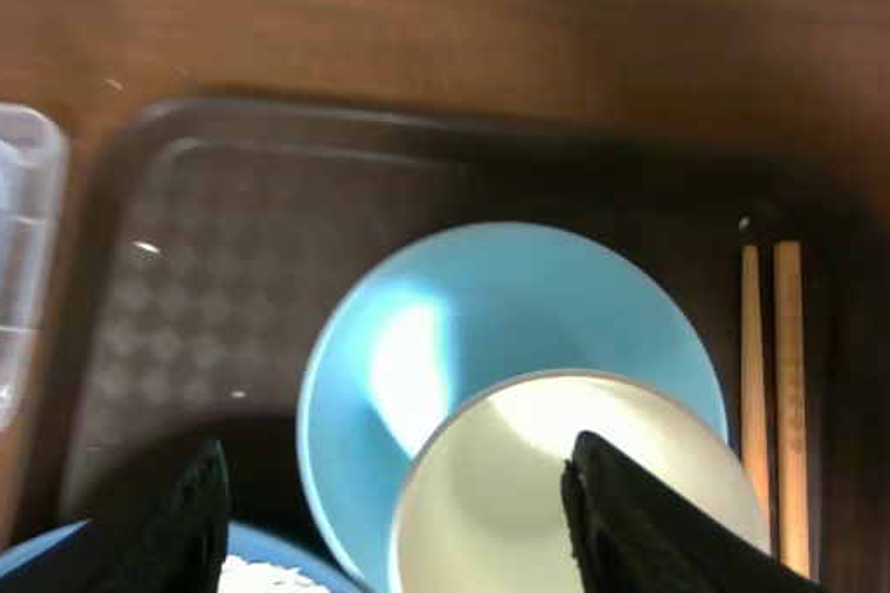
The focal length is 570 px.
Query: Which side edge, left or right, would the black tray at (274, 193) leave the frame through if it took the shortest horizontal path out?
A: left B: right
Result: A
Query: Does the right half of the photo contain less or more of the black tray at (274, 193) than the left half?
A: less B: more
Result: A
